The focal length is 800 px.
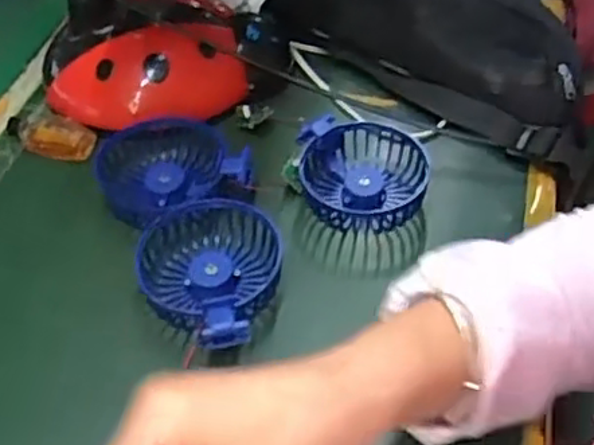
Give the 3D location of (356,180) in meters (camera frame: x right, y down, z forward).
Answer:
(0.041, -0.029, 0.550)

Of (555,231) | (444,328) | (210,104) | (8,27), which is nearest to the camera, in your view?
(444,328)

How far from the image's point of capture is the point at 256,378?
1.007 ft

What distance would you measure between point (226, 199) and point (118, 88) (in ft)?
0.47

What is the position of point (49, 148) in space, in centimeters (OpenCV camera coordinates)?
(-17.9, -5.4, 59.5)

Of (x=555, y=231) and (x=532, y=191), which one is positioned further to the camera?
(x=532, y=191)

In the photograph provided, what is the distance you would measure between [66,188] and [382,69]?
0.26m

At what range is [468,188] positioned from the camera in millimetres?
574

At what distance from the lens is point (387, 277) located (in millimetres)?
522

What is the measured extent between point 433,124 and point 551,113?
88mm

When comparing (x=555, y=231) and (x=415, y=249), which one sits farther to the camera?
(x=415, y=249)

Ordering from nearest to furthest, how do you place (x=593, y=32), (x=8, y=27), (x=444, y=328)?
(x=444, y=328)
(x=8, y=27)
(x=593, y=32)

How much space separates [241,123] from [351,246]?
0.14m

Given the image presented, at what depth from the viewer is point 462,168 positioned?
58.2 cm

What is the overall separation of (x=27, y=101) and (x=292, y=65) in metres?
0.21

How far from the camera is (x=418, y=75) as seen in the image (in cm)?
62.0

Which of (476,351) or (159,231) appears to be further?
(159,231)

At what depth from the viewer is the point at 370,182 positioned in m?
0.55

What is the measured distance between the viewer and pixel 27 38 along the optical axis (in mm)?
782

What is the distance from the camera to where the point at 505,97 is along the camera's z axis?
588 millimetres

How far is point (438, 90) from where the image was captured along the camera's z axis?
605 millimetres

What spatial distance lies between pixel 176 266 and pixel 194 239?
0.03m

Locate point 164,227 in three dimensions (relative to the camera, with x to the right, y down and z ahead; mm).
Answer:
(-87, 3, 540)
